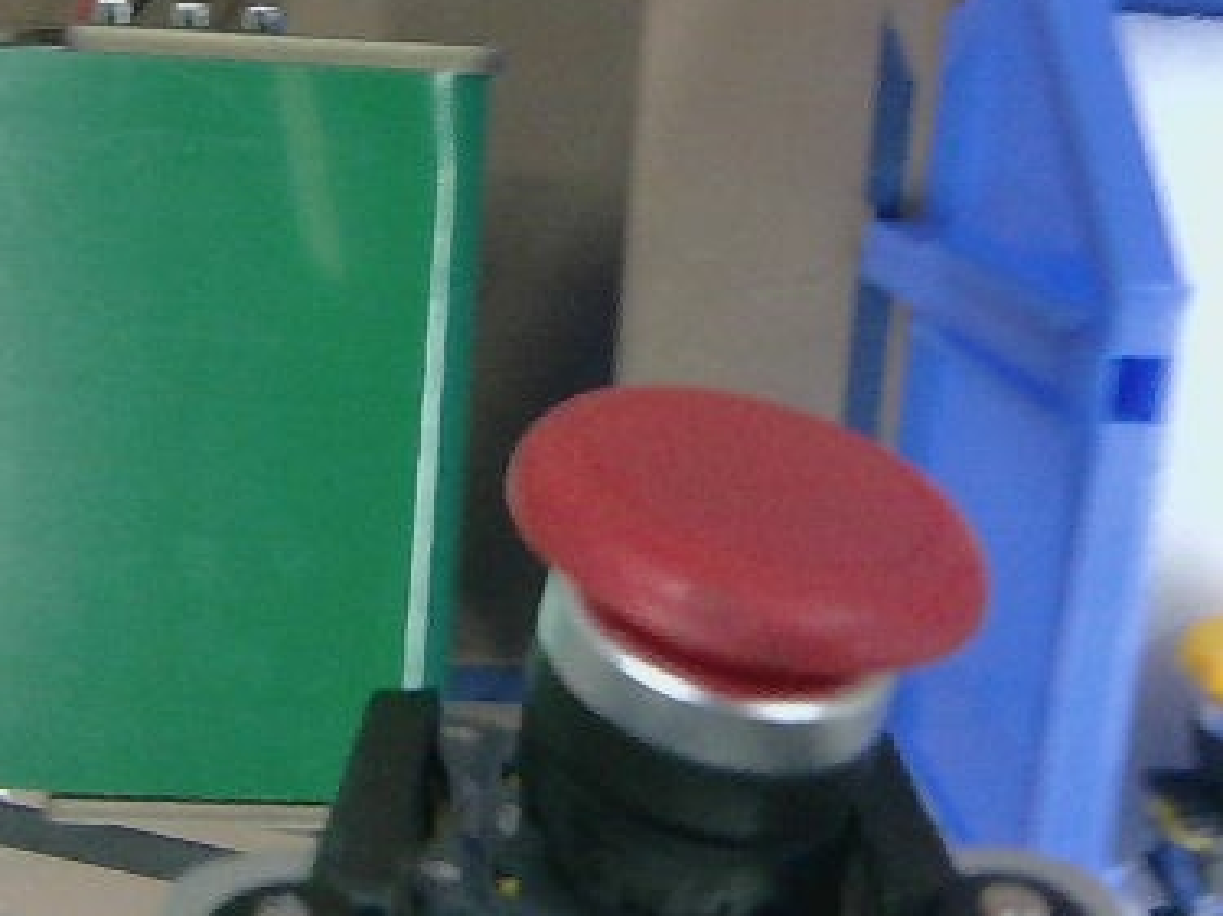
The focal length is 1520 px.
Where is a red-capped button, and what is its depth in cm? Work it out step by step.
Location: (745, 539)
Opposite edges: (530, 434), (953, 646)
Apparent size = sqrt((953 - 530)**2 + (646 - 434)**2) = 473 px
True size ~ 4.0 cm
Distance from the camera = focal length * true size / apparent size = 1520 * 4.0 / 473 = 12.9 cm
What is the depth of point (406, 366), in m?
0.298
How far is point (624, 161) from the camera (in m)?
0.364
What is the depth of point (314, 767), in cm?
30.8
